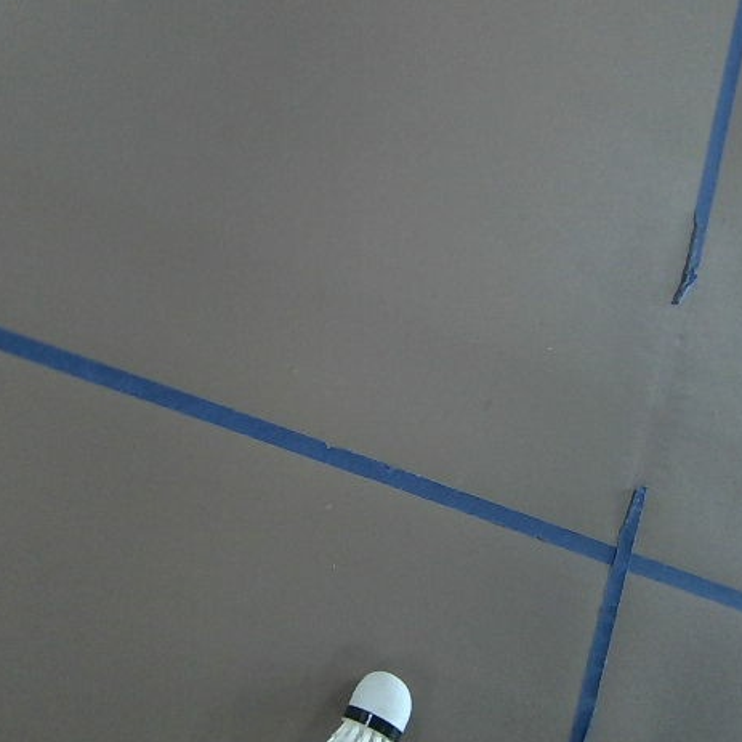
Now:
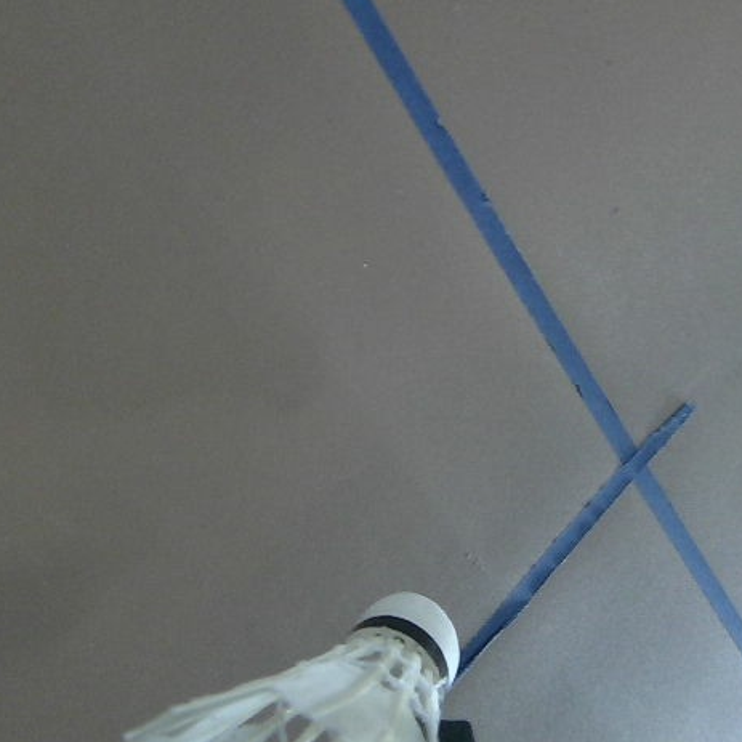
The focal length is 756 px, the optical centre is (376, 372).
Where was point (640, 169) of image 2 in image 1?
[652, 295]
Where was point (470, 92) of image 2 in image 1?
[501, 292]
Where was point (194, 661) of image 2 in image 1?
out of view
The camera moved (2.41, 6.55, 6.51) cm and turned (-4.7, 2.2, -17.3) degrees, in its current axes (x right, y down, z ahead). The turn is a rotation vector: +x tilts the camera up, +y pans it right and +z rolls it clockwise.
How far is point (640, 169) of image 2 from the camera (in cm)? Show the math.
Same point in image 1: (652, 295)
Lens distortion: small
Corrected for the turn = (652, 295) rotated by (4.7, -2.2, 17.3) degrees = (641, 315)
Parallax in y = 315 − 169 = 146 px
Pixels from centre = 315 − 372 = -57 px
Depth = (focal length × move down − pixels from centre × move ahead) ÷ parallax = (756 × 6.55 − (-57) × 6.51) ÷ 146 = (4951.8 − (-371.07)) ÷ 146 = 5322.87 ÷ 146 = 36.5 cm
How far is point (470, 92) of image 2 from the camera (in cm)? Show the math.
Same point in image 1: (501, 292)
Lens distortion: small
Corrected for the turn = (501, 292) rotated by (4.7, -2.2, 17.3) degrees = (500, 267)
Parallax in y = 267 − 92 = 175 px
Pixels from centre = 267 − 372 = -105 px
Depth = (focal length × move down − pixels from centre × move ahead) ÷ parallax = (756 × 6.55 − (-105) × 6.51) ÷ 175 = (4951.8 − (-683.55)) ÷ 175 = 5635.35 ÷ 175 = 32.2 cm
